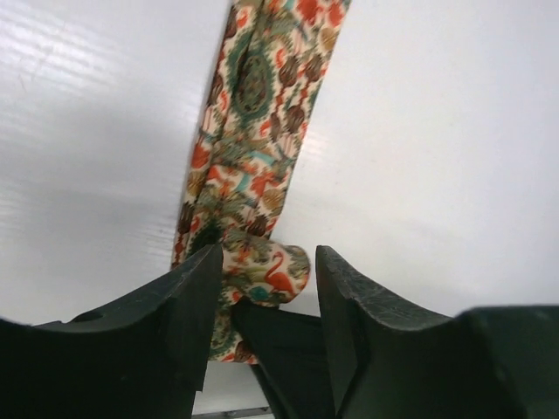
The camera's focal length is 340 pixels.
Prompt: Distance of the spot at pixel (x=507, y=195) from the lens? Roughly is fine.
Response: 372 mm

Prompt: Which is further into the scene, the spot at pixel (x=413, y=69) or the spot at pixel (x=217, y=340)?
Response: the spot at pixel (x=413, y=69)

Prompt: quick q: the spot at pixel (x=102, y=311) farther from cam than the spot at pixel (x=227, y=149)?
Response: no

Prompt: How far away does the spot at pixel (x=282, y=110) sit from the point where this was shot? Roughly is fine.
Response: 204 mm

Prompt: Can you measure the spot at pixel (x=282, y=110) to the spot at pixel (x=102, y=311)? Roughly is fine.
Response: 157 mm

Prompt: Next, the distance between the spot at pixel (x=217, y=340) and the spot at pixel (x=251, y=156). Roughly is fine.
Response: 109 mm

